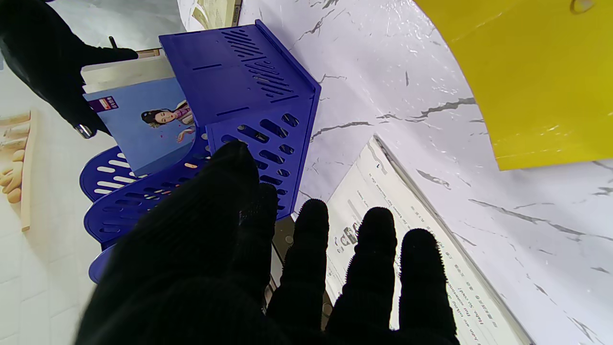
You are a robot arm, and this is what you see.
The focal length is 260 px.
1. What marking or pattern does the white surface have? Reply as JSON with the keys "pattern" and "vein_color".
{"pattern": "marble veins", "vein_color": "grey"}
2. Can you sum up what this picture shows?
Black-gloved hands are near a blue slotted plastic holder with a book in it, on a white marble-patterned surface that also has printed pages and a yellow item on it.
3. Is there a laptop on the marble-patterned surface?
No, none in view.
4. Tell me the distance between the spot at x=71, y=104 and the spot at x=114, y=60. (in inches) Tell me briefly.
Roughly 2.9 in in a straight line.
